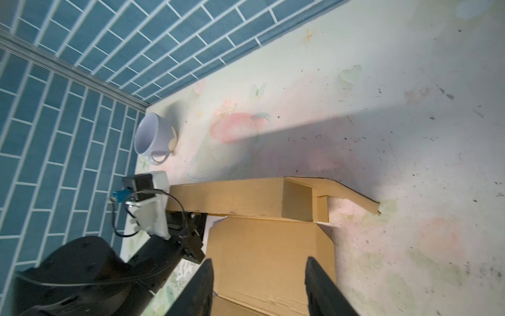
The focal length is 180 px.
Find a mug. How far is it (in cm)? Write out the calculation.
Location: (160, 129)
Opposite edges: (143, 155), (167, 121)
Size in pixels = √((167 − 143)² + (155 − 121)²) = 42 px
Actual size ≈ 11.1 cm
Depth = focal length × actual size ÷ size in pixels = 180 × 11.1 ÷ 42 = 47.6 cm
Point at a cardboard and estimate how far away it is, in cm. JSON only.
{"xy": [258, 251], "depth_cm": 33.2}
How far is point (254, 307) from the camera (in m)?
0.311
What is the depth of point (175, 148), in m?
0.555
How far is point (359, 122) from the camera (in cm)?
29.3
